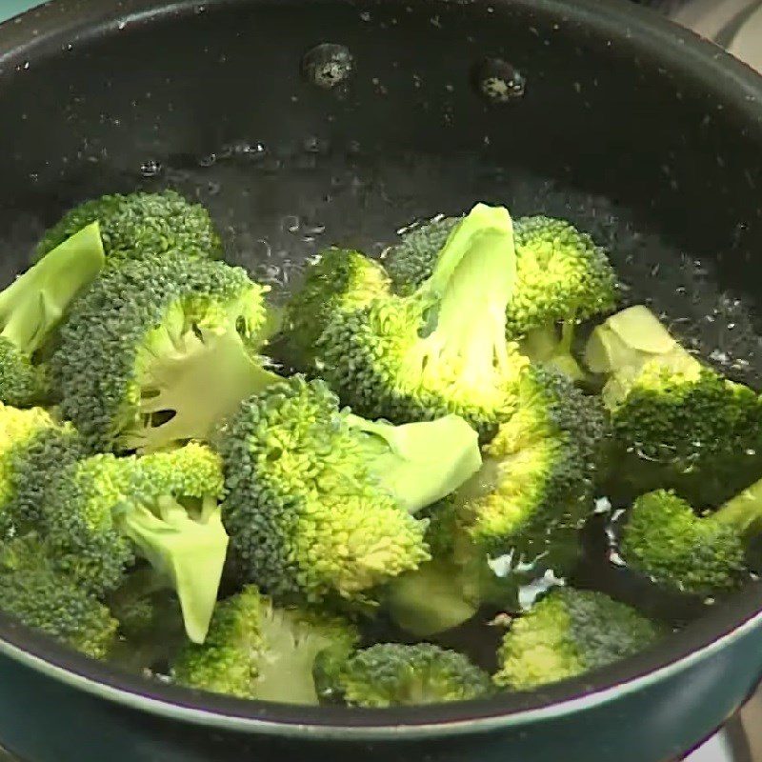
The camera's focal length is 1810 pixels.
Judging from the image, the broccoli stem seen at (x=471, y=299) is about 0.05m long.
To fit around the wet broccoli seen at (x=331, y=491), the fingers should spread 0.05m.
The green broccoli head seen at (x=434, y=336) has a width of 0.06m.
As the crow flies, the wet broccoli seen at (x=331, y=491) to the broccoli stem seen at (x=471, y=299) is 0.08m.
